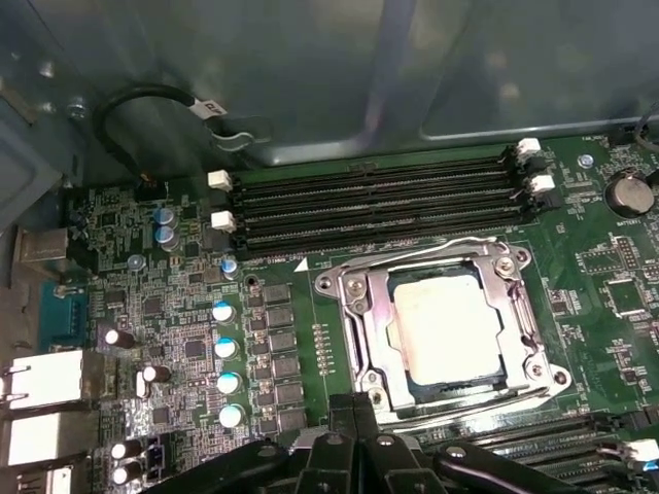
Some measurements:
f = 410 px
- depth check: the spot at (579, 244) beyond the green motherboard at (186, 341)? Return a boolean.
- True
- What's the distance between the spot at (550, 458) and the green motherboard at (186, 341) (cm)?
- 15.5 centimeters
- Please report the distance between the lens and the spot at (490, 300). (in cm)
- 17.8 centimeters
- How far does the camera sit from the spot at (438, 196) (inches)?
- 7.9 inches
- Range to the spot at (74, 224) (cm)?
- 18.2 centimeters
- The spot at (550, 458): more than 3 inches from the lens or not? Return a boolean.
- True
